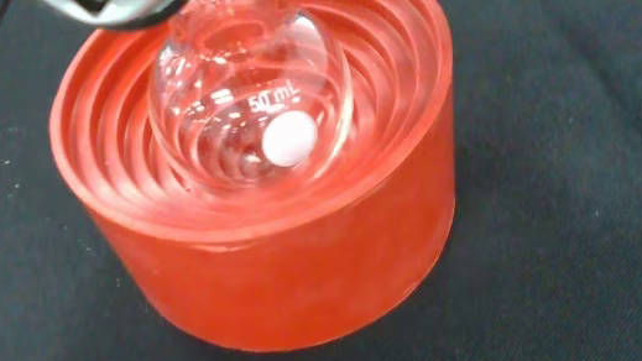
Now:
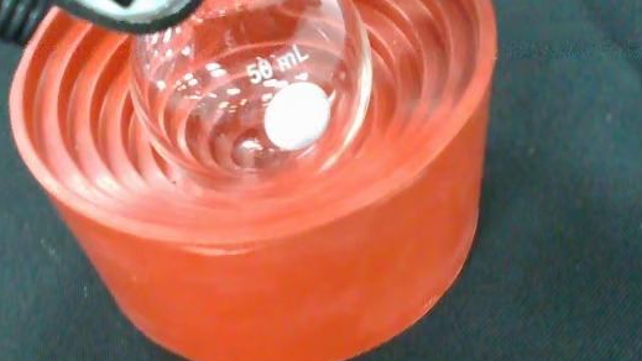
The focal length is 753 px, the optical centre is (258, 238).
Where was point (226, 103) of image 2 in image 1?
[229, 125]
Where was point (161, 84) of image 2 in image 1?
[175, 110]
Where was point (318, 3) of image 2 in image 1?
[305, 34]
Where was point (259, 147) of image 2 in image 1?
[258, 160]
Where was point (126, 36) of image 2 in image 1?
[144, 67]
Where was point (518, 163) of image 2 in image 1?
[491, 163]
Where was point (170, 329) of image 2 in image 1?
[189, 311]
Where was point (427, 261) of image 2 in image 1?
[404, 248]
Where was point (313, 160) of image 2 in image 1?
[305, 169]
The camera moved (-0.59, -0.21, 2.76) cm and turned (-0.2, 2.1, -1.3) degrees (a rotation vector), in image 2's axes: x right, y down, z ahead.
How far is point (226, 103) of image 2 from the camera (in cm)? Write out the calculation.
In image 1: (229, 125)
Lens distortion: small
With the camera's turn undone = (229, 125) rotated by (0.2, -2.1, 1.3) degrees = (204, 121)
Disparity in x = 204 - 226 = -22 px
Pixels from centre = 204 - 258 = -54 px
Depth = (focal length * move right - pixels from centre * move ahead) / disparity = (753 * (-0.59) - (-54) * 2.76) / (-22) = (-444.27 - (-149.04)) / (-22) = -295.23 / (-22) = 13.4 cm
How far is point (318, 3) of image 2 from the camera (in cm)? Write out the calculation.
In image 1: (305, 34)
Lens distortion: small
With the camera's turn undone = (305, 34) rotated by (0.2, -2.1, 1.3) degrees = (282, 32)
Disparity in x = 282 - 318 = -36 px
Pixels from centre = 282 - 258 = 24 px
Depth = (focal length * move right - pixels from centre * move ahead) / disparity = (753 * (-0.59) - 24 * 2.76) / (-36) = (-444.27 - 66.24) / (-36) = -510.51 / (-36) = 14.2 cm
